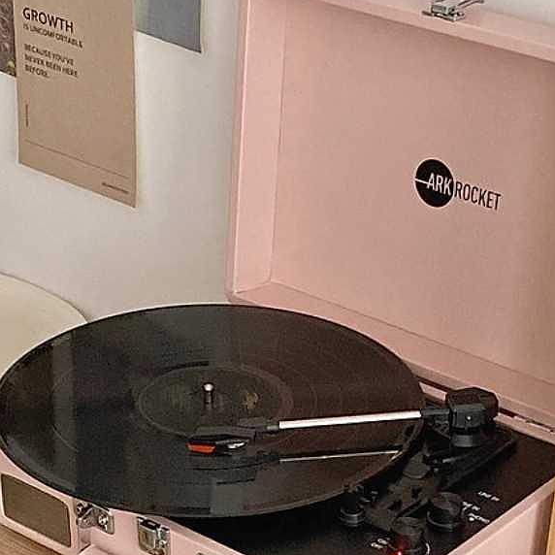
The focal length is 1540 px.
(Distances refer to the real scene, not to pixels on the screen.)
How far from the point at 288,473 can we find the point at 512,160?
14.1 inches

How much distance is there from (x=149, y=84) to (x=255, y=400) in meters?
0.49

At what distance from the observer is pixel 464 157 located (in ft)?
4.55

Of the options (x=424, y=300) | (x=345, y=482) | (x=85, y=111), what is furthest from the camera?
(x=85, y=111)

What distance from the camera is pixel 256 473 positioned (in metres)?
1.20

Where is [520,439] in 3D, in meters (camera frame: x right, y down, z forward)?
(0.21, 0.14, 1.31)

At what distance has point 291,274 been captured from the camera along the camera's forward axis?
1557 mm

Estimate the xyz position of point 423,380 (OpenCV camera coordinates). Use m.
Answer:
(0.14, 0.10, 1.43)

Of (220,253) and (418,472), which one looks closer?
(418,472)

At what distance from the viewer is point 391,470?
124cm

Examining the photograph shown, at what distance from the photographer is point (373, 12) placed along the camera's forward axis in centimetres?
134

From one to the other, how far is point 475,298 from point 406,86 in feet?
0.67

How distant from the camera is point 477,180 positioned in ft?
4.54

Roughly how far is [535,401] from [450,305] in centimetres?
13

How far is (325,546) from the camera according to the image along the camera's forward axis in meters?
1.16

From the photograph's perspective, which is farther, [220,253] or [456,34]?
[220,253]

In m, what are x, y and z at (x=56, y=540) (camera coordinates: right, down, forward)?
(-0.18, 0.22, 1.28)

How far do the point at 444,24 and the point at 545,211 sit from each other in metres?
0.19

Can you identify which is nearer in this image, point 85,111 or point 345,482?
point 345,482

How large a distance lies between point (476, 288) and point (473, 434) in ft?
0.62

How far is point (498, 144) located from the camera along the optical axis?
4.46ft

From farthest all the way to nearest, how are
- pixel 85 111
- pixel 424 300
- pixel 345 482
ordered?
pixel 85 111, pixel 424 300, pixel 345 482

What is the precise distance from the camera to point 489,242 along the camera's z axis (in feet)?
4.58
